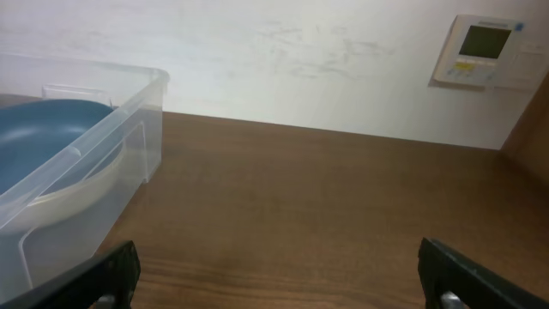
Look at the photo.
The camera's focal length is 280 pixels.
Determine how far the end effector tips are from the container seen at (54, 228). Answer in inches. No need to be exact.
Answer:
My estimate: 8 in.
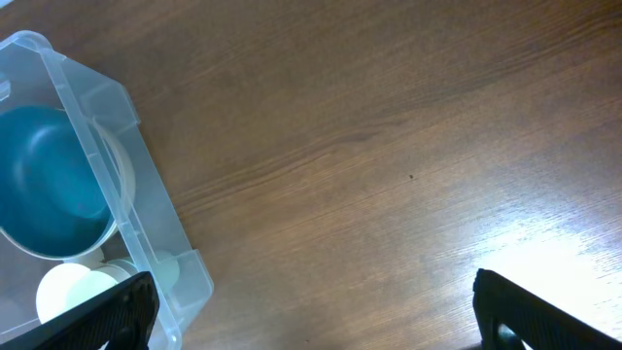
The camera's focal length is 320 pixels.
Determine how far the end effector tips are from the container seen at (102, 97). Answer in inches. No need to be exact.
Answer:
My estimate: 17 in.
